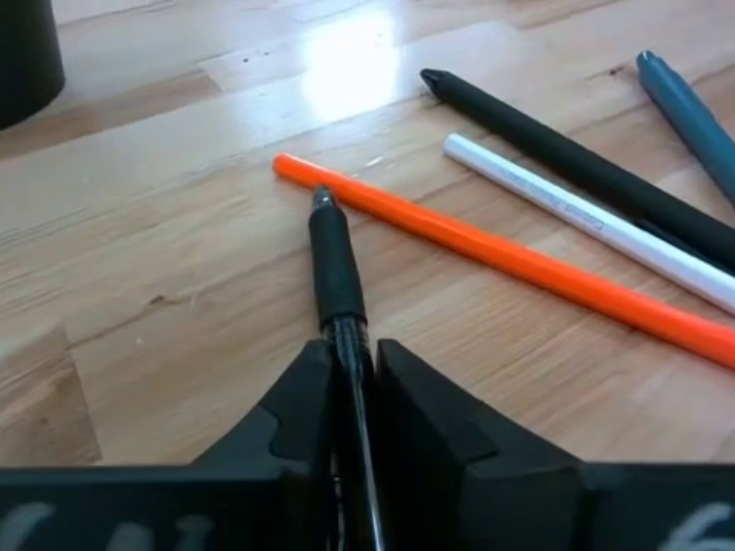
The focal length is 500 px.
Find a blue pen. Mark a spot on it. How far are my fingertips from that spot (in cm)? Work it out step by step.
Where the fingertips would meet: pixel (352, 367), depth ≈ 11.0 cm
Blue pen: pixel (715, 138), depth ≈ 14.7 cm
Ahead = object depth − fingertip depth = 14.7 − 11.0 = 3.7 cm
Right of the fingertips ≈ 11.3 cm
Down from the fingertips ≈ -6.2 cm
Straight-line distance = √(ahead² + right² + down²) = √(3.7² + 11.3² + (-6.2)²) = 13.4 cm
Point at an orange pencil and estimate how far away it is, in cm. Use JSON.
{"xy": [530, 268], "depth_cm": 11.8}
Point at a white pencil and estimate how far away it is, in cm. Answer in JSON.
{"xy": [578, 215], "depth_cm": 13.1}
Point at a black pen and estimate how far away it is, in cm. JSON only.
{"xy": [333, 274], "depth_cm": 11.7}
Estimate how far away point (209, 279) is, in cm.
12.5
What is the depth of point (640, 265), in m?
0.122
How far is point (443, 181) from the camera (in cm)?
14.6
